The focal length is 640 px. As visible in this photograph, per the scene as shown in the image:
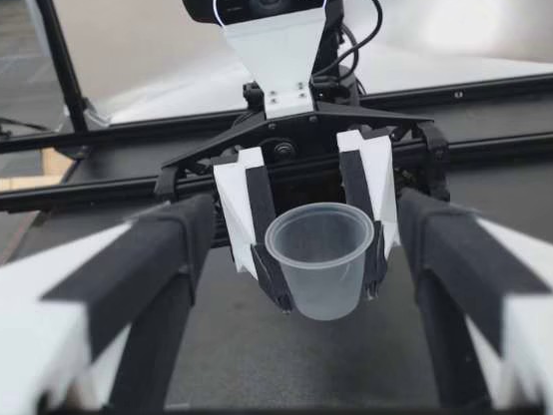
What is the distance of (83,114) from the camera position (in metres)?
0.90

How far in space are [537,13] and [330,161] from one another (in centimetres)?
72.7

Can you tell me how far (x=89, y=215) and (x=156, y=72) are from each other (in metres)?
0.31

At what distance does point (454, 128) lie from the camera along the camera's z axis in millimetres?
800

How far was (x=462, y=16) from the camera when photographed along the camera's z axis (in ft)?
3.05

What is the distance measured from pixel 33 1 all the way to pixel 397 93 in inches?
19.36

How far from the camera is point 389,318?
509 millimetres

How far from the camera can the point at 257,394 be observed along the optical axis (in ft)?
1.50

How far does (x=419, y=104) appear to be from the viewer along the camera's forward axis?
2.873 ft

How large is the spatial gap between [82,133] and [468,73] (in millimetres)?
565

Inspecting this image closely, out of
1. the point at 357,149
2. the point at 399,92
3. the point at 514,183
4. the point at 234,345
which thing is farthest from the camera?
the point at 399,92

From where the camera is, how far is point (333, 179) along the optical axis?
32.9 centimetres

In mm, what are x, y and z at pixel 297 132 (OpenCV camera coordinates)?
(11, -38, 322)

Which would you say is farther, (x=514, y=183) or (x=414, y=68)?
(x=414, y=68)

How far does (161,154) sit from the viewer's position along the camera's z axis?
2.777 feet

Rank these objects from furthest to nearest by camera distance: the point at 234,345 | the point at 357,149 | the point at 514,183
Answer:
the point at 514,183, the point at 234,345, the point at 357,149

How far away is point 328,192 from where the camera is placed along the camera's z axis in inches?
13.28

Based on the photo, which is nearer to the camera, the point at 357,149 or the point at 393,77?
the point at 357,149

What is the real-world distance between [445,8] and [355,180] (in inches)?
28.53

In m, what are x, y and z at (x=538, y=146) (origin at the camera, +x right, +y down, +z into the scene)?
(0.295, -0.069, 0.711)

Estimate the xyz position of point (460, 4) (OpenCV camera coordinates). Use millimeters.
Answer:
(268, -296, 921)

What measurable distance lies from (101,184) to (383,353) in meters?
0.42
